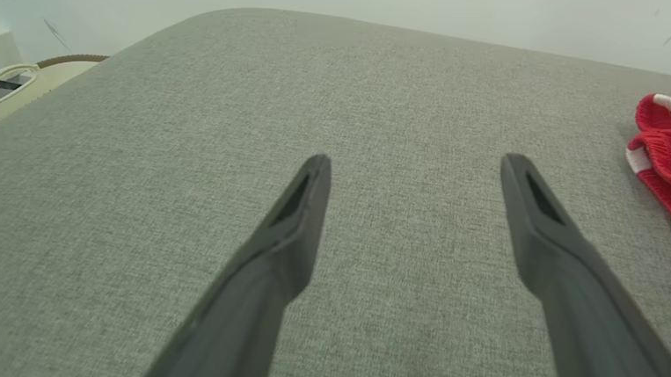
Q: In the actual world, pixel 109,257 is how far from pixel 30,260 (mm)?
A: 35 millimetres
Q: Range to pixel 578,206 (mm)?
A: 216 millimetres
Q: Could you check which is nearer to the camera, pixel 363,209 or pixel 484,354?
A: pixel 484,354
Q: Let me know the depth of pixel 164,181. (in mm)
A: 243 millimetres
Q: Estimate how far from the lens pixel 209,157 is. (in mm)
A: 254 millimetres
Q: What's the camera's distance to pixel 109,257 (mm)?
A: 212 millimetres
